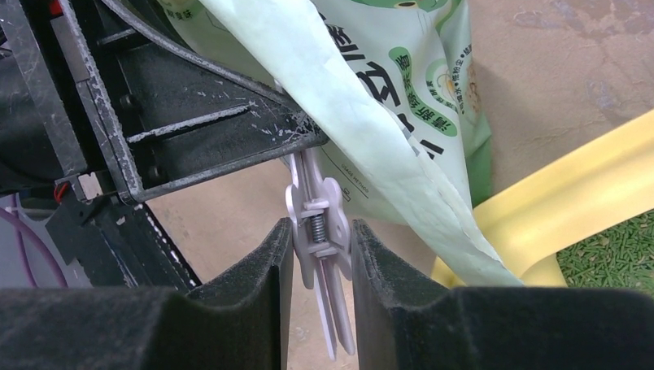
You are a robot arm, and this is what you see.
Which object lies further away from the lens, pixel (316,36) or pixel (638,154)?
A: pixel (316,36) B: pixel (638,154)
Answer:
B
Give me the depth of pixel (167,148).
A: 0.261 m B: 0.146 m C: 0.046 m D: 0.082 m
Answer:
B
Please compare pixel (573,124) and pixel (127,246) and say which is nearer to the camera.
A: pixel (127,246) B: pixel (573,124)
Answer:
B
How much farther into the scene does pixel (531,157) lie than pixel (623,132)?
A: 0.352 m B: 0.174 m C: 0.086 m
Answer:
C
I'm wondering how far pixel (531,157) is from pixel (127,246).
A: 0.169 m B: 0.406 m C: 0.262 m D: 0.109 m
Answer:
B
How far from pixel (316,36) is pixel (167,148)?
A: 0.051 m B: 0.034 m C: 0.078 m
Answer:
C
